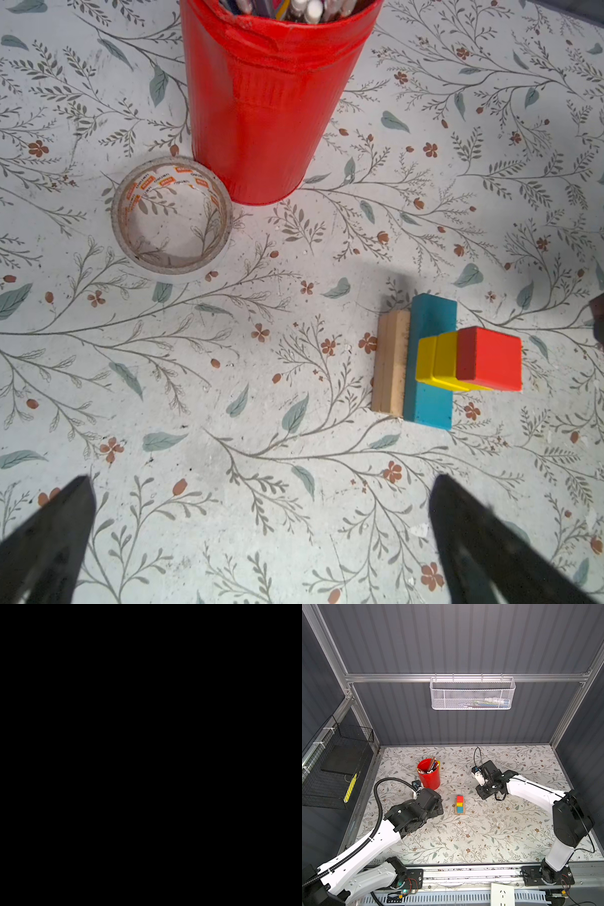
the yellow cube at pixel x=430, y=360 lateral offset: Right by 4.6 in
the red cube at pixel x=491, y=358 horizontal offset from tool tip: Right by 5.3 in
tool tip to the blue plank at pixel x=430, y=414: 7.4 in
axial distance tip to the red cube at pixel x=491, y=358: 3.8 in
